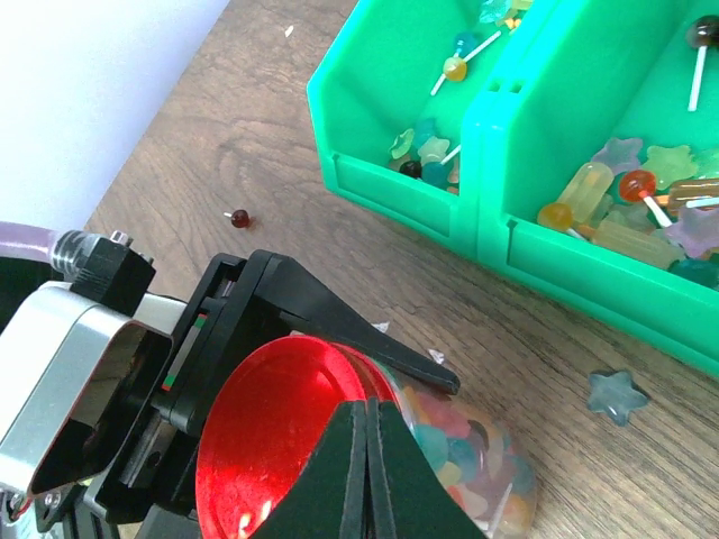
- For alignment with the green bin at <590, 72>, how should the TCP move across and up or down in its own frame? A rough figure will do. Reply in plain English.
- The sideways and vertical offset from the gripper's axis to the green bin at <590, 72> is 9 cm to the right and 7 cm up.
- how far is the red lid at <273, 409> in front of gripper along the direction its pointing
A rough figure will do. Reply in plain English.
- The forward offset of the red lid at <273, 409> from the gripper's fingertips along the tool axis is 2 cm.
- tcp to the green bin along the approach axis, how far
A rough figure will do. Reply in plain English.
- Counting only the direction the gripper points, the green bin is ahead of the jaw tips by 12 cm.
